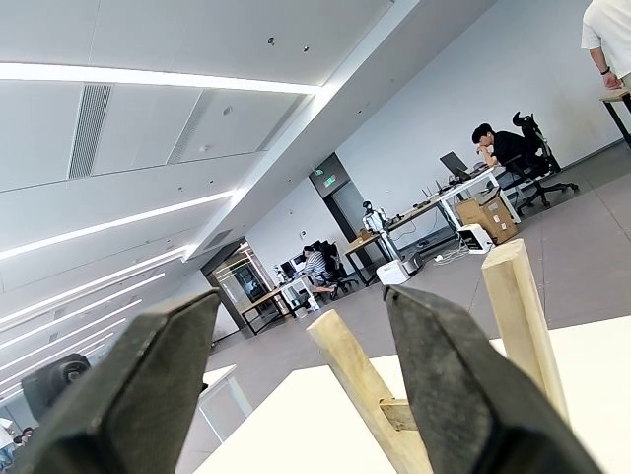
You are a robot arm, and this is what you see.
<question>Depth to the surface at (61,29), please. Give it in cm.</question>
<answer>It's 150.4cm away.</answer>
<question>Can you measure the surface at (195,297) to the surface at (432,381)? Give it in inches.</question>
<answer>Estimated: 2.6in.</answer>
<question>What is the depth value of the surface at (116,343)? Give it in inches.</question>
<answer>It's 2.6in away.</answer>
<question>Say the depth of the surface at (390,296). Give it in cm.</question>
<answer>I'd say 9.8cm.</answer>
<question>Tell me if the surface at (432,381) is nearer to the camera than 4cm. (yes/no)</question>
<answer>no</answer>
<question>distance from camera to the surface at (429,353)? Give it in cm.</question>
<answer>Looks like 7.2cm.</answer>
